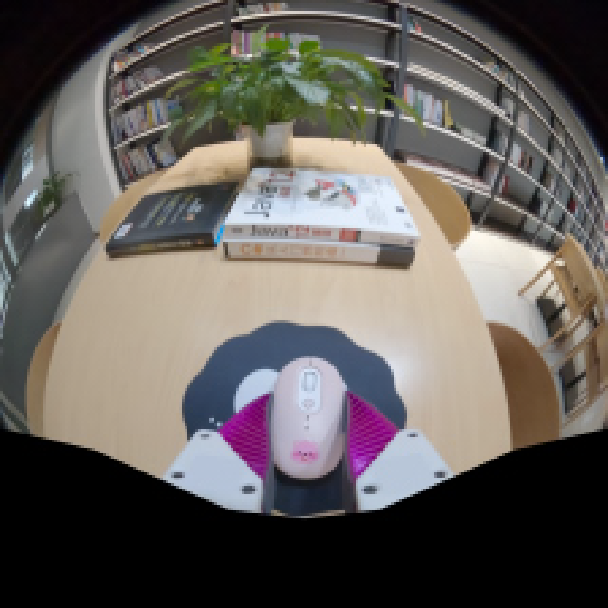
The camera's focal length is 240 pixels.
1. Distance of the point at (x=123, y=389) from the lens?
0.203 m
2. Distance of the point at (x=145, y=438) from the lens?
0.175 m
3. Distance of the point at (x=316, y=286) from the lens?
0.298 m
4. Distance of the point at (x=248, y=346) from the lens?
0.245 m
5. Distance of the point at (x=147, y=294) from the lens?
0.284 m
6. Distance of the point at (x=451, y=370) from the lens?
0.232 m
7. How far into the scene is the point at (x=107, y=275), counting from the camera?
0.306 m
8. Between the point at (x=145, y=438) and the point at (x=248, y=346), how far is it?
0.163 m
